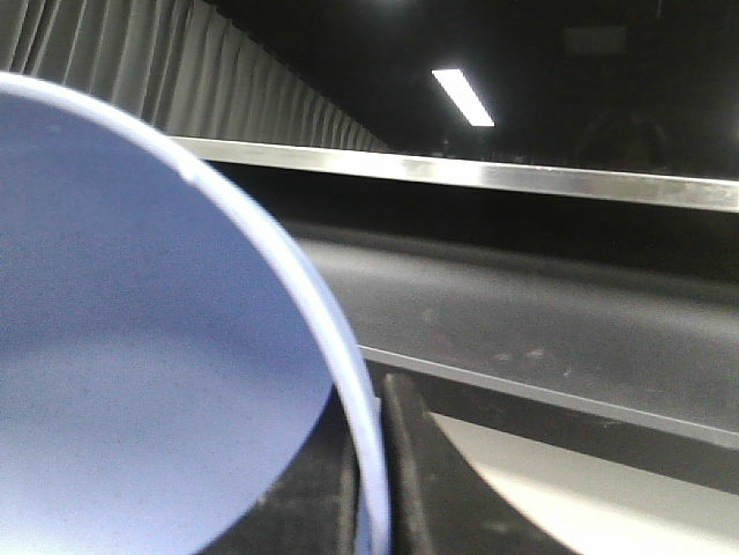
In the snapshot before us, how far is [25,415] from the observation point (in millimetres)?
150

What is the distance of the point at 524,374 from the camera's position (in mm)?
305

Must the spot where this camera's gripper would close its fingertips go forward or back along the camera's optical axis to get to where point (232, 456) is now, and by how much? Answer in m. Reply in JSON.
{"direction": "forward", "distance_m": 0.028}

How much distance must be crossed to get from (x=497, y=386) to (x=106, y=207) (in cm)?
22.6

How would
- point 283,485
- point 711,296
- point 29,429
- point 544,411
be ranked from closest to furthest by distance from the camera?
point 283,485 → point 29,429 → point 544,411 → point 711,296

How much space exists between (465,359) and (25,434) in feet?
0.727

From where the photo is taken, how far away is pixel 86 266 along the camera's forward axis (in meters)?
0.141

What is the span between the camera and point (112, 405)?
150 millimetres

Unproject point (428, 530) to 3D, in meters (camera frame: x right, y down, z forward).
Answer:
(0.006, 0.030, 0.065)

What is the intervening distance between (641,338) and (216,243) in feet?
0.843

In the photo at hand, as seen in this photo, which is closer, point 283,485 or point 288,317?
point 283,485

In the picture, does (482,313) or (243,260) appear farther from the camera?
(482,313)

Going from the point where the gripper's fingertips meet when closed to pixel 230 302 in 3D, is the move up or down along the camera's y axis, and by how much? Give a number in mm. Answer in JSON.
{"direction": "up", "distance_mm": 23}

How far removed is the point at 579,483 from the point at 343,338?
0.298 metres

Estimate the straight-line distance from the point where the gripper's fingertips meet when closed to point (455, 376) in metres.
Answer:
0.200

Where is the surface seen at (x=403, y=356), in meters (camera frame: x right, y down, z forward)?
(0.017, 0.053, 0.327)

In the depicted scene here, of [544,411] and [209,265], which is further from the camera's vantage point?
[544,411]

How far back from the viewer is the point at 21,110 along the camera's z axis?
109mm

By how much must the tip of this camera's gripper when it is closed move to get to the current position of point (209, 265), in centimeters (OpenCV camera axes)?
(-4.0, -3.2, 1.7)

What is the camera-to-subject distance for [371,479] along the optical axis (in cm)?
8.4

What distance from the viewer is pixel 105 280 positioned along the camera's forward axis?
0.469 feet

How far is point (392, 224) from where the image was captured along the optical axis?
1.244 feet

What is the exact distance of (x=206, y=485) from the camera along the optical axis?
147 millimetres

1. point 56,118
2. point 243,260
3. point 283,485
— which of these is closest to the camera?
point 283,485

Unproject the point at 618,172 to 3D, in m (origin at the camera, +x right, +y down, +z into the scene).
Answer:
(0.117, -0.045, 0.274)

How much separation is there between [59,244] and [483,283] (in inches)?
10.22

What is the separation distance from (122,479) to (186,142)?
0.887 ft
